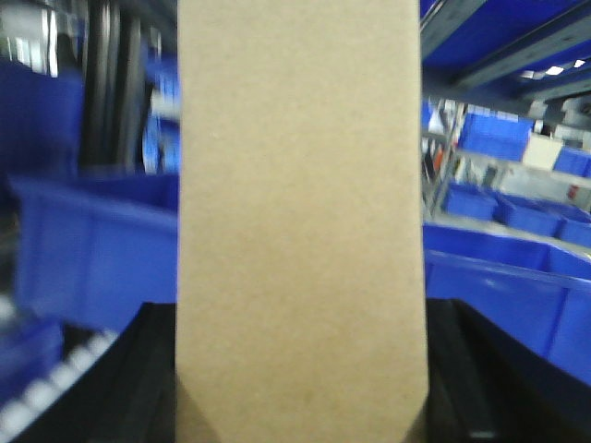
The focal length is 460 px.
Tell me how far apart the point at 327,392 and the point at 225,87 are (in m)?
0.06

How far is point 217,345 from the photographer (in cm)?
8.8

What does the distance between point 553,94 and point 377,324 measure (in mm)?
1002

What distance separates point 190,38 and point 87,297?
544mm

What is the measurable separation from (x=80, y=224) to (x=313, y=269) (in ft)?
1.74

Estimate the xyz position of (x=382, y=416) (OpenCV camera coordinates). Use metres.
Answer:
(0.016, 0.040, 0.087)

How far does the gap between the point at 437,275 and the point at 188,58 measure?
0.59 m

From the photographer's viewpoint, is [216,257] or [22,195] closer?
[216,257]

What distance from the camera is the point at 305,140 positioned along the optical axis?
0.09m

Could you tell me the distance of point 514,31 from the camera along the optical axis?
70.7 cm

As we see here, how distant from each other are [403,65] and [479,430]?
0.07 metres

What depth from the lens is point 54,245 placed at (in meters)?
0.56

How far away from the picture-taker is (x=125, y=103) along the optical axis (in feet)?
3.17

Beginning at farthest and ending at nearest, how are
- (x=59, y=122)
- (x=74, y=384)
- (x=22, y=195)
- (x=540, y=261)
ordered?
(x=540, y=261)
(x=59, y=122)
(x=22, y=195)
(x=74, y=384)

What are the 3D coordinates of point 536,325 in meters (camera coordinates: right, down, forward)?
(0.319, 0.158, 0.611)

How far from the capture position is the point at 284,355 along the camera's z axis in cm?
8.7

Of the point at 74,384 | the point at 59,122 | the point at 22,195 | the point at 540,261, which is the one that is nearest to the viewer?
the point at 74,384

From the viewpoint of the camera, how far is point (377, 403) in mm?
87

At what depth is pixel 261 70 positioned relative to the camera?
0.295 feet

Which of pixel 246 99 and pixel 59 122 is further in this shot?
pixel 59 122

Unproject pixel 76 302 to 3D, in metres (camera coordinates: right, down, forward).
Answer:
(-0.267, 0.118, 0.563)

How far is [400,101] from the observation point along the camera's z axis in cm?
8.9

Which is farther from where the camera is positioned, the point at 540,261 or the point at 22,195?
the point at 540,261
